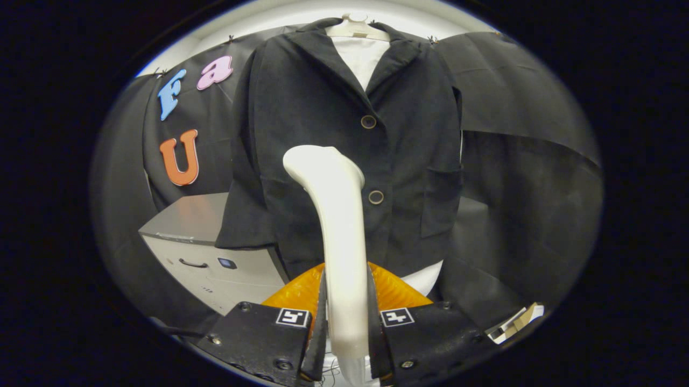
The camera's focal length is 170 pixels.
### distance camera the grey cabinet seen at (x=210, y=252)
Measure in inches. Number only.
10.0

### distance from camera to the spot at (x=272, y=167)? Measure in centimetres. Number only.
21.4

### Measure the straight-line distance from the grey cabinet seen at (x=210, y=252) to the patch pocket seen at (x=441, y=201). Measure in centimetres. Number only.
47.5

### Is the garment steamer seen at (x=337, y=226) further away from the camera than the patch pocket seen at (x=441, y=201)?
No.

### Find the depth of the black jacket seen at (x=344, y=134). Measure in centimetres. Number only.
22.2

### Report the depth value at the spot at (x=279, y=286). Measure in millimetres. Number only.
335

